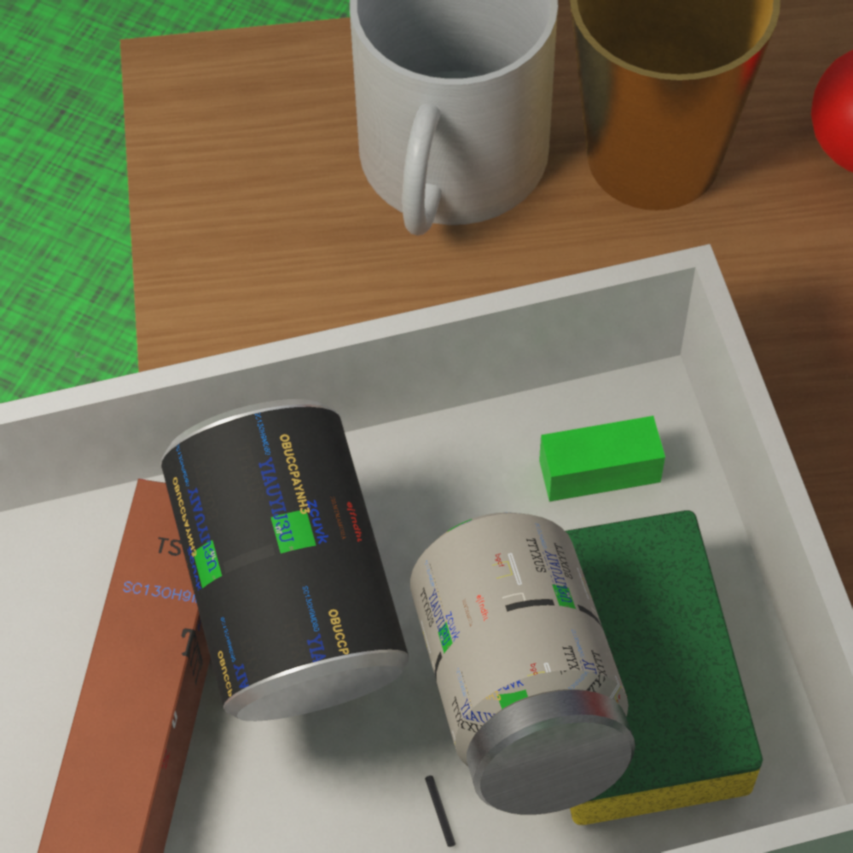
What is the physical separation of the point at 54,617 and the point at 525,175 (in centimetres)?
29.8

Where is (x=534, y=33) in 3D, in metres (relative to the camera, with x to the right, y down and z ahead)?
(0.050, -0.182, 1.001)

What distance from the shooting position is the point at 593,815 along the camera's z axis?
859 millimetres

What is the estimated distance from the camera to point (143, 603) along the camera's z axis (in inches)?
34.30

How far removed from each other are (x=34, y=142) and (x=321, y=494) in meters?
0.312

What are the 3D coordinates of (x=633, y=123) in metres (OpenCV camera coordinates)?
(0.091, -0.134, 0.956)

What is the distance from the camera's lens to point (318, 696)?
84.0 cm

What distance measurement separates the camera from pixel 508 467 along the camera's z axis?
953 mm

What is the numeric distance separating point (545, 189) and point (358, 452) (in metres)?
0.168

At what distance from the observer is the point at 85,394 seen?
35.06 inches

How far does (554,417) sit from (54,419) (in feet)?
0.731

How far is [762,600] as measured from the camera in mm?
920

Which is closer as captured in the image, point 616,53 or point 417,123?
point 417,123

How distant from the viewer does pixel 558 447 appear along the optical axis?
93.1 centimetres

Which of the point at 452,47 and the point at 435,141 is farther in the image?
the point at 452,47

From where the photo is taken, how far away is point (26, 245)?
3.341 ft
